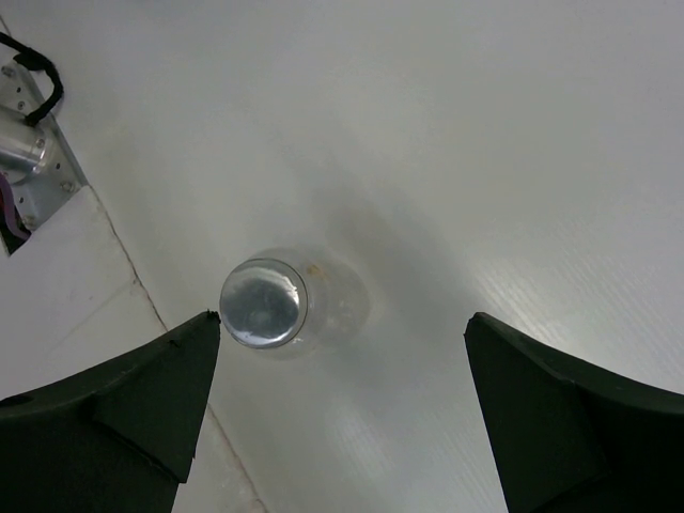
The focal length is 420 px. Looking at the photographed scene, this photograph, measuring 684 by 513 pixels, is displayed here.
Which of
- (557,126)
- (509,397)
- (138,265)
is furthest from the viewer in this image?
(138,265)

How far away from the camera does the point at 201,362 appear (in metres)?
0.131

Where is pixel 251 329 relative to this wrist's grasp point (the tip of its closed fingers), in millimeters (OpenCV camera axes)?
(-53, 17, 93)

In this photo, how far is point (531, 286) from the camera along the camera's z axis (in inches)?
12.57

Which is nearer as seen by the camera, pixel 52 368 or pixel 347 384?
pixel 347 384

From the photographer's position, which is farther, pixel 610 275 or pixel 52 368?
pixel 52 368

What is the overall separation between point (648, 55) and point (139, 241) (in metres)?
0.472

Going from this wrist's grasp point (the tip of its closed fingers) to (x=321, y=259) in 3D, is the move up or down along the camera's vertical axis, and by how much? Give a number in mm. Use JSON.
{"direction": "up", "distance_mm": 24}

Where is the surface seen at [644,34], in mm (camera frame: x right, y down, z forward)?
(224, -173, 316)

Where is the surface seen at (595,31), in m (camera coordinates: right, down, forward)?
(0.193, -0.181, 0.326)

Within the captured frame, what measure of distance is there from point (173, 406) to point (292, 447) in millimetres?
277

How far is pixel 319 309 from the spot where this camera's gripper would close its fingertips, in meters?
0.111

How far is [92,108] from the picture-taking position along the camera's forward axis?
0.460 m

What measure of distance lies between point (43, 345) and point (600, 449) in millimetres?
523

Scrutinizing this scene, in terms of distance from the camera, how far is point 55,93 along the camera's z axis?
463 mm

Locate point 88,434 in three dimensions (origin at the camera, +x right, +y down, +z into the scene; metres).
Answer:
(-0.046, 0.031, 0.074)

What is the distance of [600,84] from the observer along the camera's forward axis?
32.1cm

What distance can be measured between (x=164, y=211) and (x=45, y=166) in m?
0.161

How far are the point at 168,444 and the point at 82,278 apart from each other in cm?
40.5

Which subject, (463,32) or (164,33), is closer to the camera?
(463,32)

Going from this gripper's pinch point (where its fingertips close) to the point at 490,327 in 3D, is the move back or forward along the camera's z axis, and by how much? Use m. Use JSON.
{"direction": "back", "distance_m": 0.023}

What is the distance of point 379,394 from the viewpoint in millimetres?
343

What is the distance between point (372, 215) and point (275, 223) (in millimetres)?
91

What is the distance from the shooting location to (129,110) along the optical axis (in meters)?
0.445

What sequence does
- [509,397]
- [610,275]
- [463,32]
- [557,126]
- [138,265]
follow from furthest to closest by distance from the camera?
1. [138,265]
2. [463,32]
3. [557,126]
4. [610,275]
5. [509,397]

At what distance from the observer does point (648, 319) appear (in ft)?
0.971

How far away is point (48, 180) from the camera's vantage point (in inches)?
17.84
